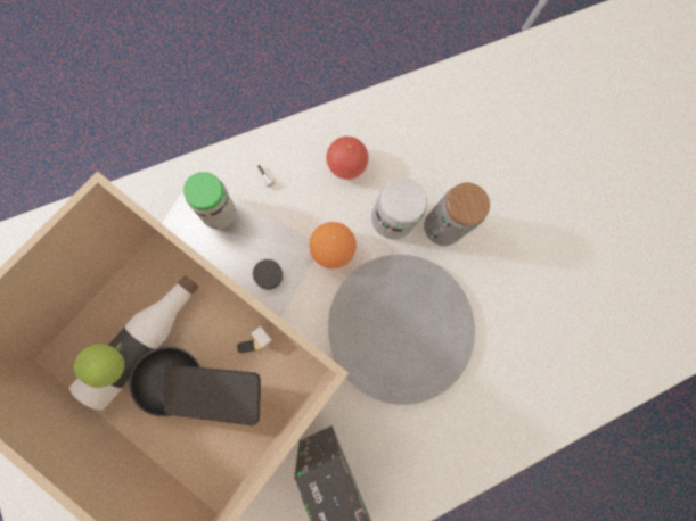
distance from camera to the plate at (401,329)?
75.4 centimeters.
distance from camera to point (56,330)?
69.3 centimeters.
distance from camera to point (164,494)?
61.4 centimeters.
